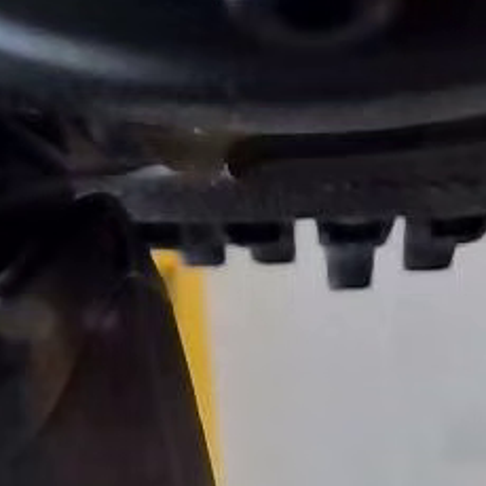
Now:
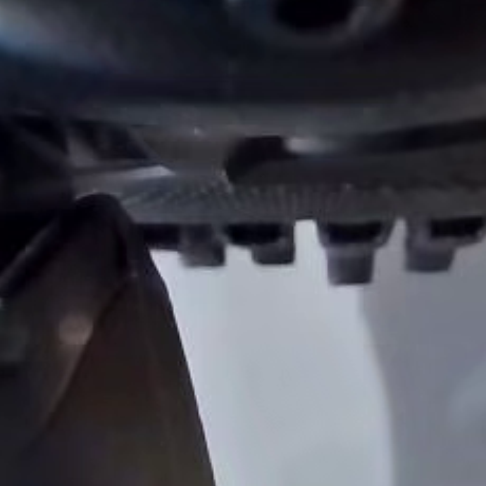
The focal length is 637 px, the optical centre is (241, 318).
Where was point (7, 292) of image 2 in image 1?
on the gripper
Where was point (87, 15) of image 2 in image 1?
moved
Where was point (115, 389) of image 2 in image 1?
on the gripper
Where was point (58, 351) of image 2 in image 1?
on the gripper
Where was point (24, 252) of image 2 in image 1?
on the gripper
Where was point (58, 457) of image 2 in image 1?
on the gripper
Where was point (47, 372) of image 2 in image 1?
on the gripper
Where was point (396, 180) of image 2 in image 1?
on the gripper
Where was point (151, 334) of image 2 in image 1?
on the gripper
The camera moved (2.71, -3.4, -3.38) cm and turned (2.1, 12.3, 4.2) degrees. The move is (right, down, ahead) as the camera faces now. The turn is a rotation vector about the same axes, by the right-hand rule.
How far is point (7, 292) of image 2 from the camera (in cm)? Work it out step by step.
Match in image 1: it moves with the camera, so can't triangulate
Depth ≈ 6.1 cm
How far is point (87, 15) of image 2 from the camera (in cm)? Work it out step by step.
Match in image 1: it moved, so can't triangulate
Depth ≈ 5.1 cm
